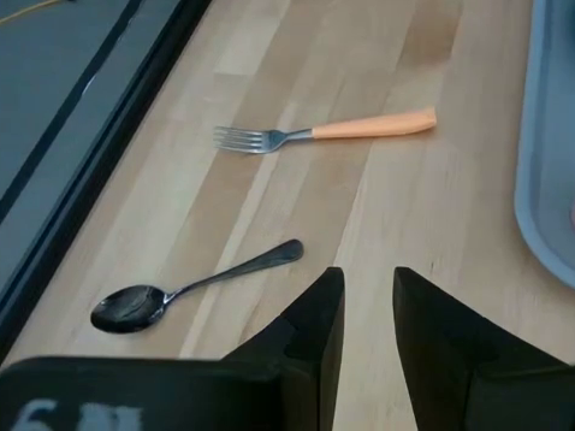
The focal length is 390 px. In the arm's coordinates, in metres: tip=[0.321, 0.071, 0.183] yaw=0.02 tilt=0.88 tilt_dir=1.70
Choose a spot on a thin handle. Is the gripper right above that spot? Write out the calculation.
Thin handle: at (289, 251)
Going straight down, the gripper lands at: (382, 379)
Offset right in the image: about -0.070 m
Offset up in the image: about 0.099 m
Image right, in the arm's axes = (cos(yaw), sin(yaw)) = (cos(0.02), sin(0.02)) = (1.000, 0.020)
Image up, in the arm's axes = (-sin(yaw), cos(yaw)) = (-0.020, 1.000)
Move = offset right * image right + offset up * image up = -0.070 * (1.000, 0.020) + 0.099 * (-0.020, 1.000) = (-0.072, 0.098) m
Goal = tip + move = (0.321, 0.071) + (-0.072, 0.098) = (0.249, 0.169) m
Distance to move = sqrt((-0.072)^2 + 0.098^2) = 0.122 m
Lined up (within 0.02 m)? 0.122 >= 0.02, so no
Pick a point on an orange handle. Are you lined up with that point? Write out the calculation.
Orange handle: at (398, 124)
Going straight down, the gripper lands at: (382, 379)
Offset right in the image: about 0.029 m
Offset up in the image: about 0.207 m
Image right, in the arm's axes = (cos(yaw), sin(yaw)) = (cos(0.02), sin(0.02)) = (1.000, 0.020)
Image up, in the arm's axes = (-sin(yaw), cos(yaw)) = (-0.020, 1.000)
Move = offset right * image right + offset up * image up = 0.029 * (1.000, 0.020) + 0.207 * (-0.020, 1.000) = (0.025, 0.208) m
Goal = tip + move = (0.321, 0.071) + (0.025, 0.208) = (0.346, 0.279) m
Distance to move = sqrt(0.025^2 + 0.208^2) = 0.209 m
Lined up (within 0.02 m)? 0.209 >= 0.02, so no
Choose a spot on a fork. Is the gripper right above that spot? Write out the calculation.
Fork: at (247, 141)
Going straight down, the gripper lands at: (382, 379)
Offset right in the image: about -0.116 m
Offset up in the image: about 0.214 m
Image right, in the arm's axes = (cos(yaw), sin(yaw)) = (cos(0.02), sin(0.02)) = (1.000, 0.020)
Image up, in the arm's axes = (-sin(yaw), cos(yaw)) = (-0.020, 1.000)
Move = offset right * image right + offset up * image up = -0.116 * (1.000, 0.020) + 0.214 * (-0.020, 1.000) = (-0.120, 0.212) m
Goal = tip + move = (0.321, 0.071) + (-0.120, 0.212) = (0.201, 0.283) m
Distance to move = sqrt((-0.120)^2 + 0.212^2) = 0.244 m
Lined up (within 0.02 m)? 0.244 >= 0.02, so no
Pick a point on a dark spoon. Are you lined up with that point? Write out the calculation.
Dark spoon: at (131, 310)
Going straight down, the gripper lands at: (382, 379)
Offset right in the image: about -0.192 m
Offset up in the image: about 0.052 m
Image right, in the arm's axes = (cos(yaw), sin(yaw)) = (cos(0.02), sin(0.02)) = (1.000, 0.020)
Image up, in the arm's axes = (-sin(yaw), cos(yaw)) = (-0.020, 1.000)
Move = offset right * image right + offset up * image up = -0.192 * (1.000, 0.020) + 0.052 * (-0.020, 1.000) = (-0.193, 0.048) m
Goal = tip + move = (0.321, 0.071) + (-0.193, 0.048) = (0.128, 0.119) m
Distance to move = sqrt((-0.193)^2 + 0.048^2) = 0.199 m
Lined up (within 0.02 m)? 0.199 >= 0.02, so no
